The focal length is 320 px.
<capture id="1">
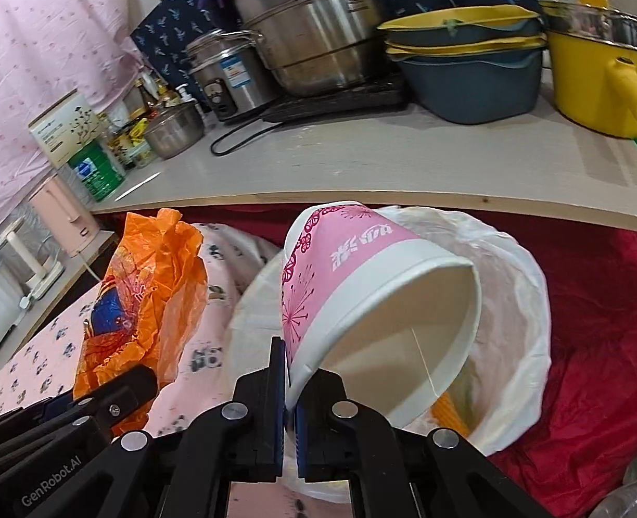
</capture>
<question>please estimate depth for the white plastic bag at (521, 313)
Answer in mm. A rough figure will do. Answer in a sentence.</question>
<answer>The white plastic bag at (521, 313) sits 187 mm from the camera.</answer>
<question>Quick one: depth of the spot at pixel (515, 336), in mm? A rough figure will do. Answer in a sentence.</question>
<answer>The spot at pixel (515, 336) has a depth from the camera of 205 mm.</answer>
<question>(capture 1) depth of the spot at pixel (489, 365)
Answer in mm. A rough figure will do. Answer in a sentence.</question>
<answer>In camera coordinates, the spot at pixel (489, 365) has a depth of 265 mm.</answer>
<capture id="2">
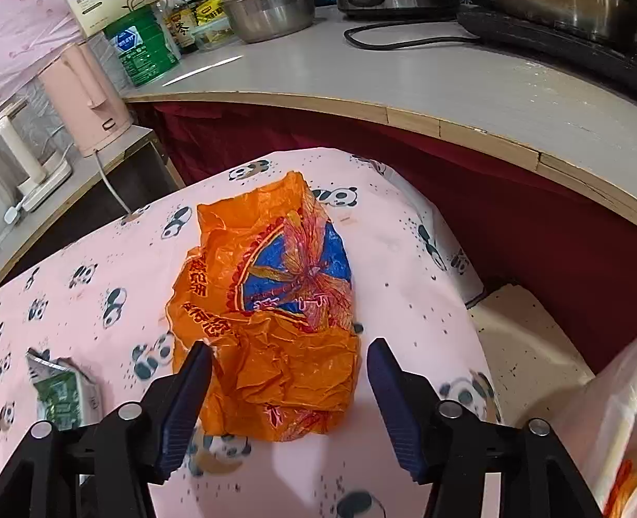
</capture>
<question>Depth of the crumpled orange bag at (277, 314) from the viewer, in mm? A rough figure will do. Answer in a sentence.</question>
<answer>The crumpled orange bag at (277, 314) lies at roughly 133 mm from the camera.</answer>
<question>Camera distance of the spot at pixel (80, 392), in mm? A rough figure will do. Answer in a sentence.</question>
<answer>The camera is separated from the spot at pixel (80, 392) by 128 mm.</answer>
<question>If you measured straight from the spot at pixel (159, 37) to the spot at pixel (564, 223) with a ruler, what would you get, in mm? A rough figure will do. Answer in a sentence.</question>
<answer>The straight-line distance between the spot at pixel (159, 37) and the spot at pixel (564, 223) is 809 mm.</answer>
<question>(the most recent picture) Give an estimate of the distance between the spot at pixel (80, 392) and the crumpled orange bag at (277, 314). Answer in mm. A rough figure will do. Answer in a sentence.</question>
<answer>The estimated distance from the crumpled orange bag at (277, 314) to the spot at pixel (80, 392) is 121 mm.</answer>
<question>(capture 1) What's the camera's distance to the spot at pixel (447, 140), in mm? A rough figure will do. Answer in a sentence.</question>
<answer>The distance from the camera to the spot at pixel (447, 140) is 352 mm.</answer>
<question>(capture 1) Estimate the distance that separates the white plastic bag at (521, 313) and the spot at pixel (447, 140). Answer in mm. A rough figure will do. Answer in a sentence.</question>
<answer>Taking depth into account, the white plastic bag at (521, 313) and the spot at pixel (447, 140) are 244 mm apart.</answer>
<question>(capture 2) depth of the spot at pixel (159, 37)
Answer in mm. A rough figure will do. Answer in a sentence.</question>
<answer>The range from the camera to the spot at pixel (159, 37) is 541 mm.</answer>
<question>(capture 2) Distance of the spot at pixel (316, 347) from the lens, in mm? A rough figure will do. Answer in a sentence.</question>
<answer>Seen from the camera, the spot at pixel (316, 347) lies at a depth of 127 mm.</answer>
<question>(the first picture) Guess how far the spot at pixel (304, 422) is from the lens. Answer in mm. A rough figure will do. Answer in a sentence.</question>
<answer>The spot at pixel (304, 422) appears at a camera distance of 79 mm.</answer>
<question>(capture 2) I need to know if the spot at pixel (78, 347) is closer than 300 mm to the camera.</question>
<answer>yep</answer>
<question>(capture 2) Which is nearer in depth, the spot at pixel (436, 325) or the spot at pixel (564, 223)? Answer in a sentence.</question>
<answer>Between the spot at pixel (436, 325) and the spot at pixel (564, 223), the one that comes first in depth is the spot at pixel (436, 325).</answer>
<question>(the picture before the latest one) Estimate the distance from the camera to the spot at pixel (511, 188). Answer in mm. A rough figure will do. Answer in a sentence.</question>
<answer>The scene depth at the spot at pixel (511, 188) is 253 mm.</answer>
